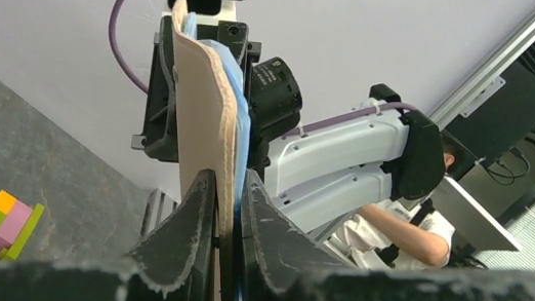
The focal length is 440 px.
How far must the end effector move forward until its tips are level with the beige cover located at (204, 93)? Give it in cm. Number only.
1.4

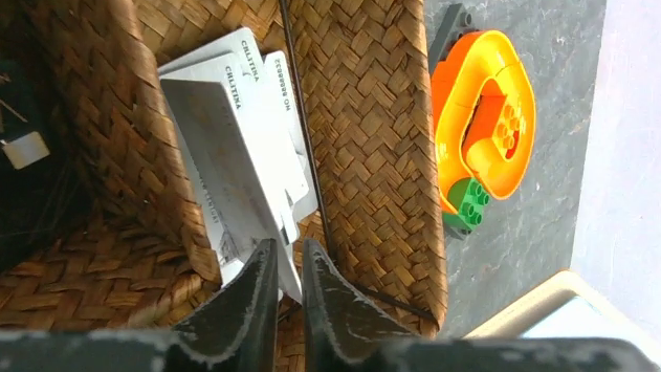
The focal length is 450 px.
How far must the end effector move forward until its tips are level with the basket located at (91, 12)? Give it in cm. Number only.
2.2

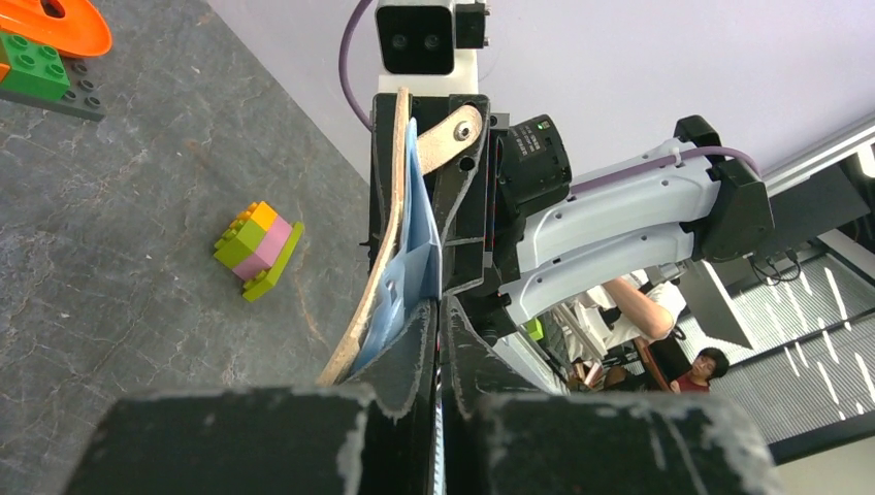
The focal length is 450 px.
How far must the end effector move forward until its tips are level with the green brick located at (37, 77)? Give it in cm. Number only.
19.4

